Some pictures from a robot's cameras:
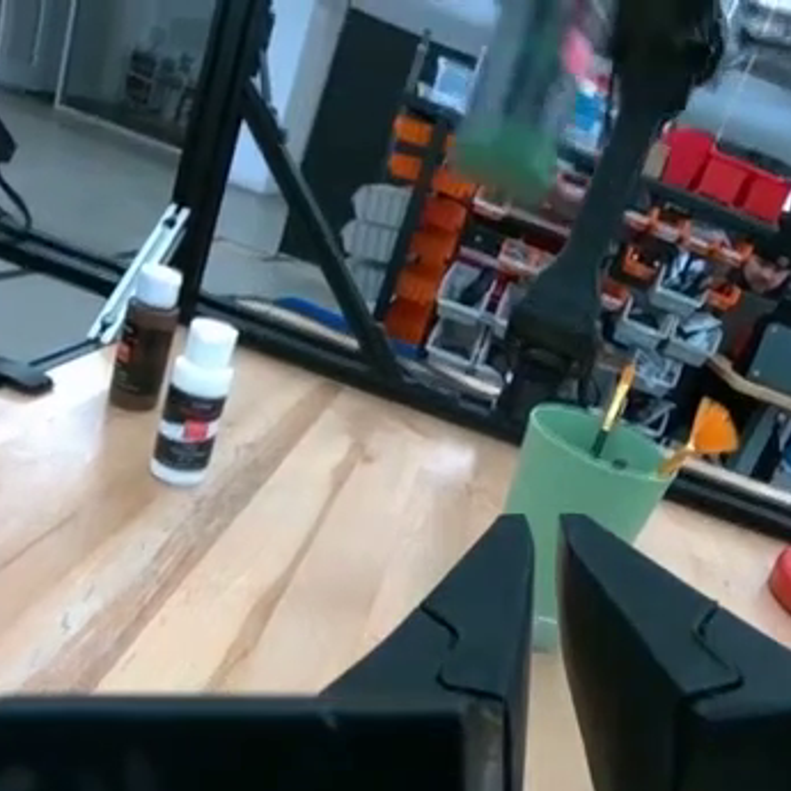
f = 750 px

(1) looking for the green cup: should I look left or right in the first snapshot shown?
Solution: Right
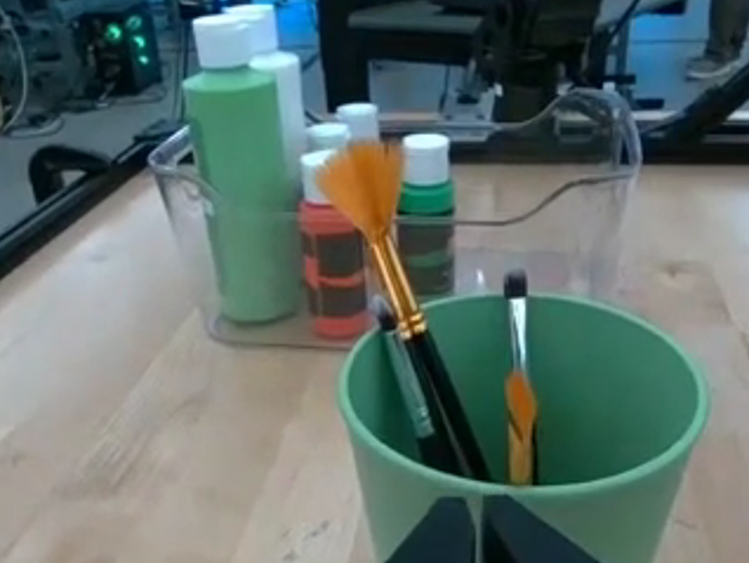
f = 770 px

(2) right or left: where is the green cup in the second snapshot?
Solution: Right
